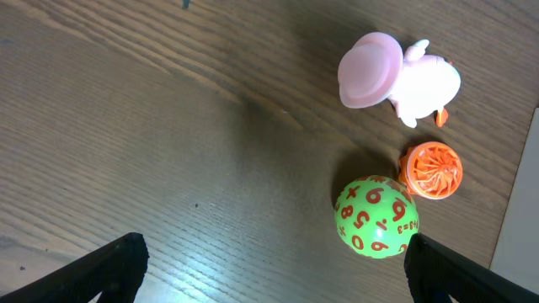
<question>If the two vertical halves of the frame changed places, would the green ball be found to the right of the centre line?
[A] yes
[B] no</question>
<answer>B</answer>
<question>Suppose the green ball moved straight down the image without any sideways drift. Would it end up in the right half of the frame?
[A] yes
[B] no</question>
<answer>A</answer>
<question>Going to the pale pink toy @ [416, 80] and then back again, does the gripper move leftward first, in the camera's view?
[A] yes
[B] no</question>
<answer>B</answer>
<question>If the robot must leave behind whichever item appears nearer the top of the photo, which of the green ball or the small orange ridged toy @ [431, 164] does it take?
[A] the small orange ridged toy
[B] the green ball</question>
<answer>B</answer>
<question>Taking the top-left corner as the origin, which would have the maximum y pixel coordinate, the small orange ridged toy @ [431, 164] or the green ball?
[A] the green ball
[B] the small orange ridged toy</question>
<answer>A</answer>
